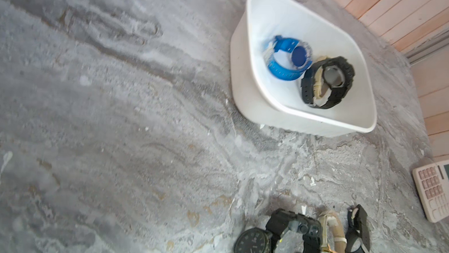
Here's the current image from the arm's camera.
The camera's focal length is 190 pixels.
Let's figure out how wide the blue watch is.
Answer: 2.8 inches
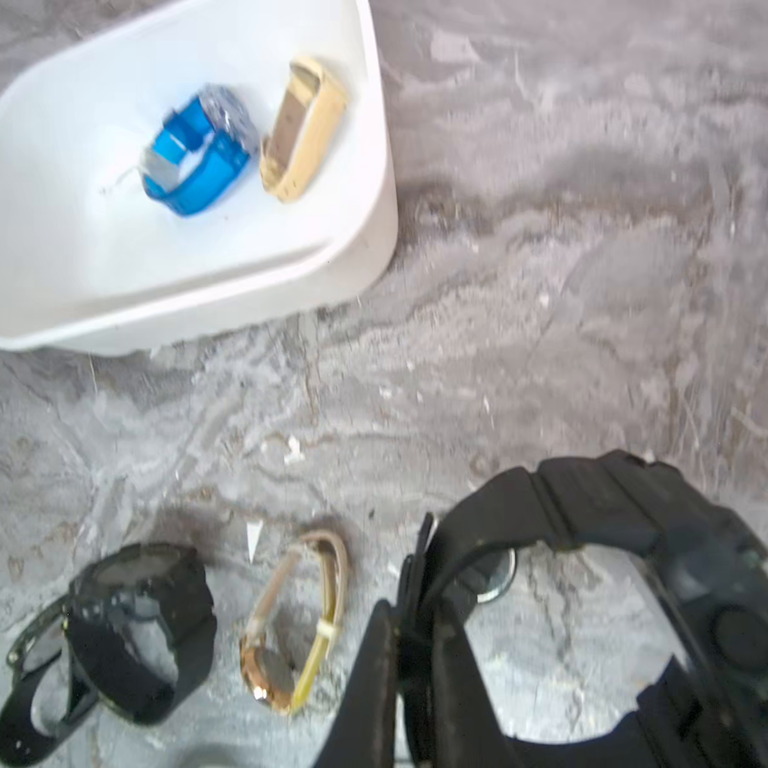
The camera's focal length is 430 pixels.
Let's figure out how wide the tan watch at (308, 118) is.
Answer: 1.3 inches
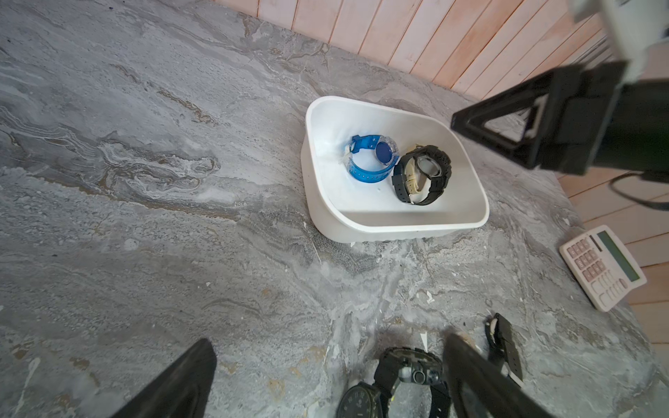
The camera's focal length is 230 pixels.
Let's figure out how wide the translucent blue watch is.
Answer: 2.8 inches
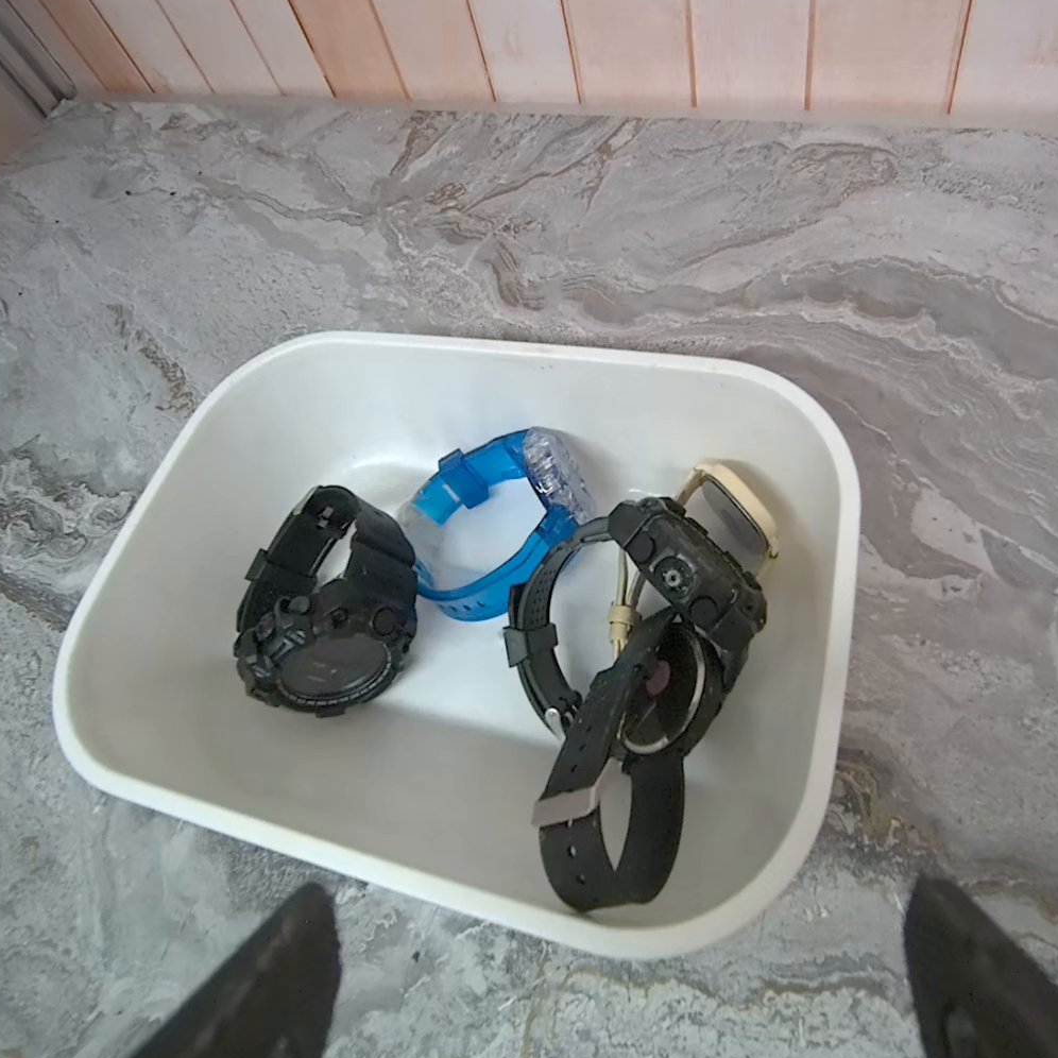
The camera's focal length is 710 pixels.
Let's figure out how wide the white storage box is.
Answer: 6.5 inches
